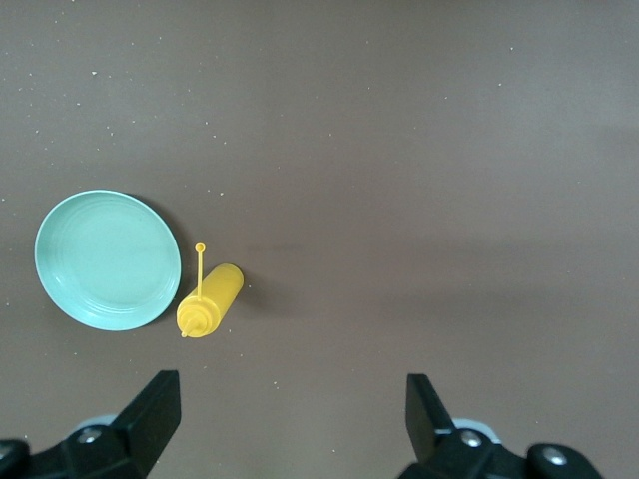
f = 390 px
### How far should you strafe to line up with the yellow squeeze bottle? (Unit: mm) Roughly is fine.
Left by 113 mm

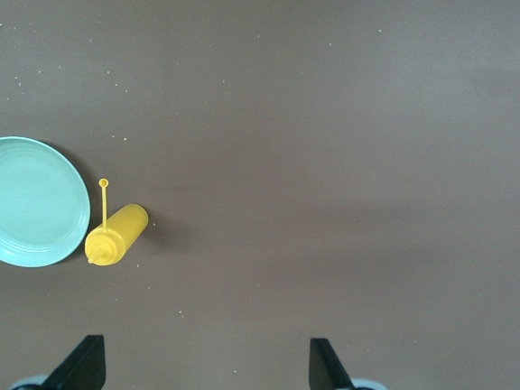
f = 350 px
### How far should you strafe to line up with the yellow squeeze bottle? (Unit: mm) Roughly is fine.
Left by 130 mm

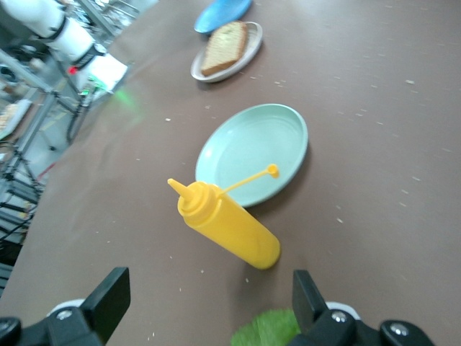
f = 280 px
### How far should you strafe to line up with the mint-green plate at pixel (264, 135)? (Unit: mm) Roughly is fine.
Right by 68 mm

